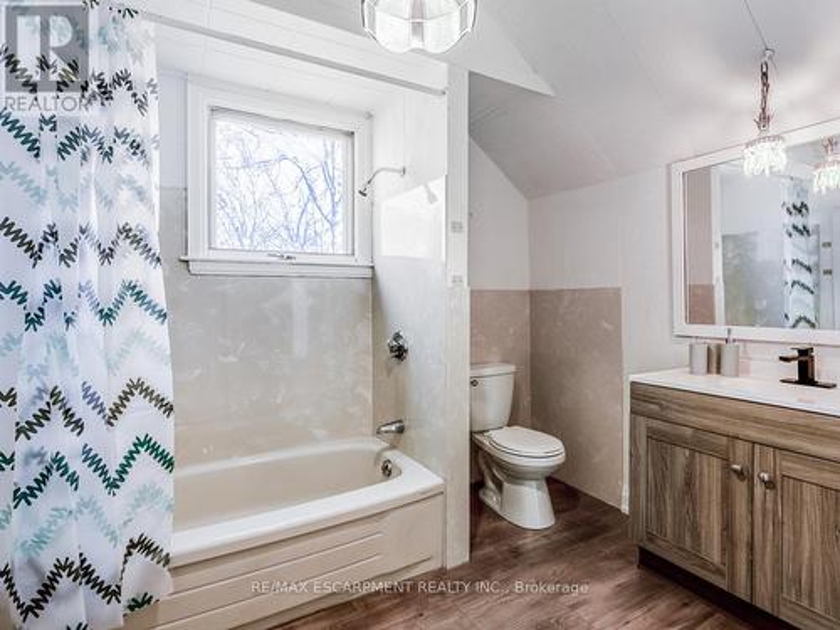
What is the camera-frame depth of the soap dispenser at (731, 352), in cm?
182.4
